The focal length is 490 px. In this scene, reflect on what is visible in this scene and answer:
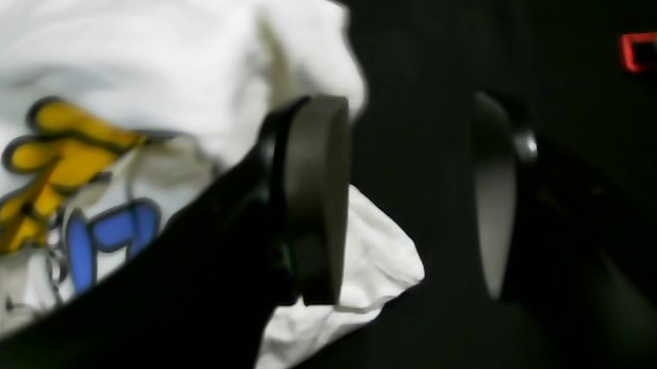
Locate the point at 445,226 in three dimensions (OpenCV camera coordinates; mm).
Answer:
(86, 30, 352)

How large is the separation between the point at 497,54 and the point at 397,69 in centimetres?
8.5

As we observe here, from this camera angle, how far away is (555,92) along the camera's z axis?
371 mm

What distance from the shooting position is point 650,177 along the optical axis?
389 millimetres

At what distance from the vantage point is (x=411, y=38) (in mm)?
347

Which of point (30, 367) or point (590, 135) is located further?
point (590, 135)

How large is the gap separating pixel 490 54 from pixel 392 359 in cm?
23.4

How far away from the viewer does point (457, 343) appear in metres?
0.354

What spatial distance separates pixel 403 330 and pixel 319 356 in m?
0.059

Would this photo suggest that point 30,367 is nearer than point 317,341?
Yes

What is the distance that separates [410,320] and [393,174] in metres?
0.102

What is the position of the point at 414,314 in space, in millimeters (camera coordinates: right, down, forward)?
(61, 90, 347)

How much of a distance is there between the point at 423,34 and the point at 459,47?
3.0 cm

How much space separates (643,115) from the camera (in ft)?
1.273

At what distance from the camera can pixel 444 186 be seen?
35.1cm

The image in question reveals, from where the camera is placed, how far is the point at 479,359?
1.172 feet

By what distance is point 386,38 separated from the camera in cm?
34.3

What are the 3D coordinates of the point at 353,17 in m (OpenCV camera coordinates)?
(0.018, -0.118, 0.338)

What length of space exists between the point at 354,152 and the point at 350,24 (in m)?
0.090

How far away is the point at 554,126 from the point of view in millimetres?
370
